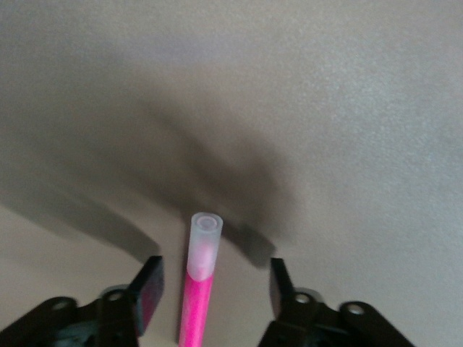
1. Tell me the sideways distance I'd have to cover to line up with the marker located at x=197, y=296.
Looks like 1.0cm left.
